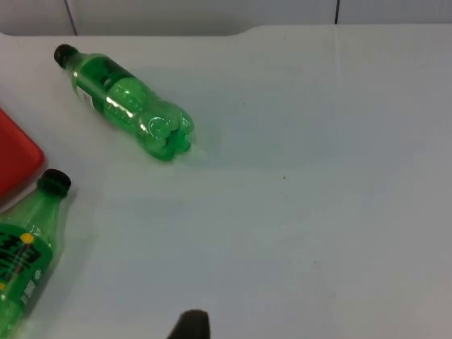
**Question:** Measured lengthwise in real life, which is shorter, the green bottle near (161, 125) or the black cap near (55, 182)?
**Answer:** the black cap

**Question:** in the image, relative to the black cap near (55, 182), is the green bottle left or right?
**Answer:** right

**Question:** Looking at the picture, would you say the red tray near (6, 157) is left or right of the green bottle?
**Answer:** left

